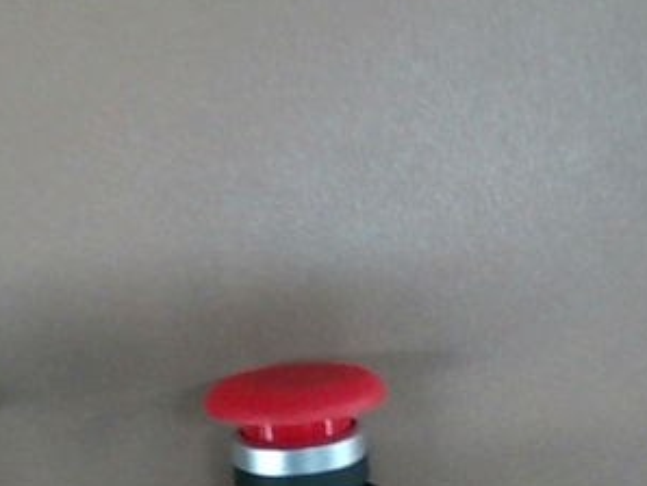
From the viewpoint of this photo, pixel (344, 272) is 20.2cm away.
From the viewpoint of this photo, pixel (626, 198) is 20.4cm away.
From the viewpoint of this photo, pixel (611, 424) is 20.3cm away.
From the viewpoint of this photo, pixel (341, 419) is 18.0cm away.
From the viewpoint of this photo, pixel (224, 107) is 20.2cm away.
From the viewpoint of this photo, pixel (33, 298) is 20.0cm away.
